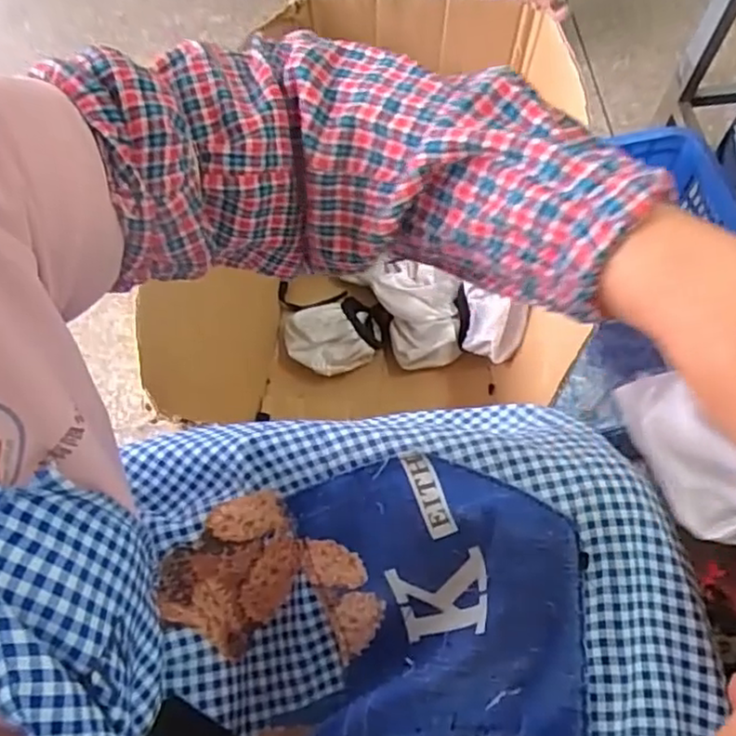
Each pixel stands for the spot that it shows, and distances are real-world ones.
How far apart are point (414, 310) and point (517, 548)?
0.462m

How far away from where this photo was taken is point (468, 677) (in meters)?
0.358

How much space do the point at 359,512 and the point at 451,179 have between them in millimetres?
221

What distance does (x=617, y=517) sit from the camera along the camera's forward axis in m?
0.381

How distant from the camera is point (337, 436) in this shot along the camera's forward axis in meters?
0.425

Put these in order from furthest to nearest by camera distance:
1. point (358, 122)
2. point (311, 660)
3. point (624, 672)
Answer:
1. point (311, 660)
2. point (624, 672)
3. point (358, 122)

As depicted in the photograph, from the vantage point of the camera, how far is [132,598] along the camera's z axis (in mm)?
299

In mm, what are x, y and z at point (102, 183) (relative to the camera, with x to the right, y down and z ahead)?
(-107, -74, 264)

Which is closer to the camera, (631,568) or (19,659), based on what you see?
(19,659)

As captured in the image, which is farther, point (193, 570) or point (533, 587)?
point (193, 570)

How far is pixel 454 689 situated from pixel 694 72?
117.0cm

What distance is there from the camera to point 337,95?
0.970 feet

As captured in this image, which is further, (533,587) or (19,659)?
(533,587)

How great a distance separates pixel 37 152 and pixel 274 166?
9.6 centimetres

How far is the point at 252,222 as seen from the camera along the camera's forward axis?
0.308 metres

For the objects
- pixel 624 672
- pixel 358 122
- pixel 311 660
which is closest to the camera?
pixel 358 122

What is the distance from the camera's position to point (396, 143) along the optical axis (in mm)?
281

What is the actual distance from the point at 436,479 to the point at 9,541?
0.785 ft

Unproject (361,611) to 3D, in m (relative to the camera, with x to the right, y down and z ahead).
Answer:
(-0.004, 0.153, 0.410)

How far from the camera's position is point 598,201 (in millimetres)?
230

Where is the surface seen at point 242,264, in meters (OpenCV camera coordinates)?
(-0.069, -0.056, 0.357)

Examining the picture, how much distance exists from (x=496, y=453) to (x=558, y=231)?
7.68 inches

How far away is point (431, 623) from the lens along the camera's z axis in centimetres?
40.0
